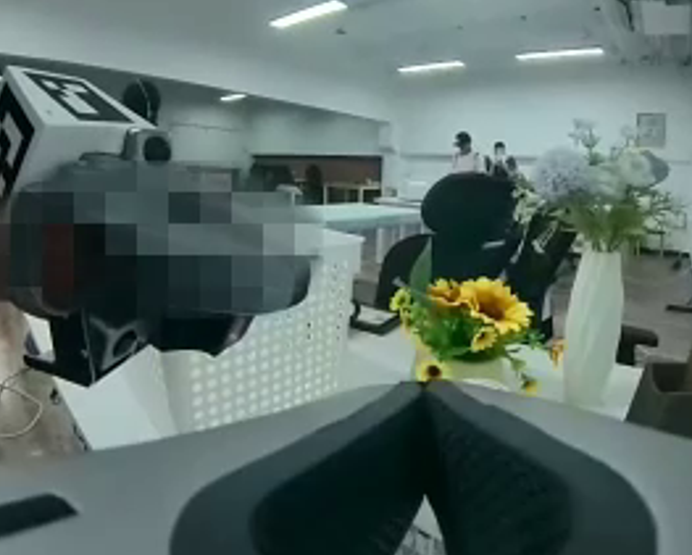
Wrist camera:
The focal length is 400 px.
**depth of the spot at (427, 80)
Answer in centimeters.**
about 601.0 cm

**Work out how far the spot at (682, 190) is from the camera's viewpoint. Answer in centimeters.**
about 455.5 cm

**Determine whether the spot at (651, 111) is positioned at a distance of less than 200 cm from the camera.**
no

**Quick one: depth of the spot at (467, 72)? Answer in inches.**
about 223.1 in

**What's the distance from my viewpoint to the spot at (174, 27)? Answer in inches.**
about 179.1 in

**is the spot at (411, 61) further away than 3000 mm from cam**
yes

